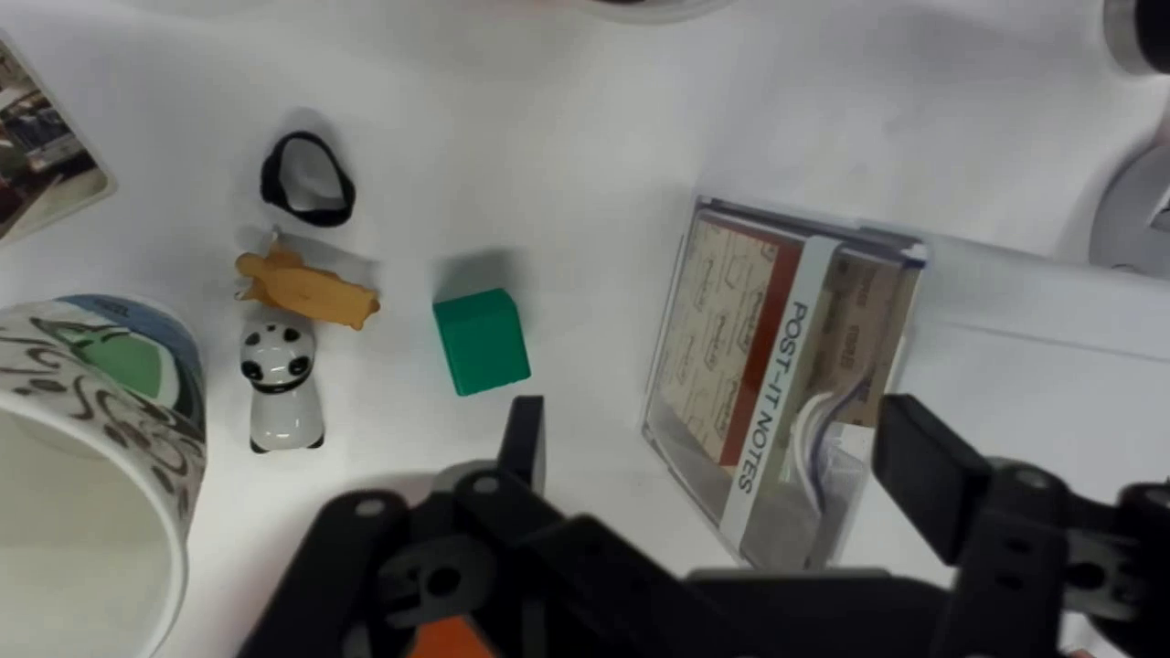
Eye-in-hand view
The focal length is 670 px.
Operator: In standard image coordinates, where y grows downward, which of the green block at (477, 318) or the paper cup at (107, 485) has the smaller y value?
Robot: the green block
Operator: If you average the pixel positions of the panda figurine and the green block at (477, 318), is the result to the right or left of the panda figurine?
Robot: right
Operator: If the robot turns its camera a little to the left, does the paper cup move toward the middle of the view?
Robot: yes
Operator: If each half of the frame held a separate inventory, which half's inventory, left or right, would contain the paper cup?
Robot: left
Operator: If the panda figurine slid sideways at a constant speed, which way, right or left, would get it out of the photo later?
Robot: right
Operator: Discarding the one that sits higher in the picture, which of the paper cup or the green block at (477, 318) is kept?
Robot: the paper cup
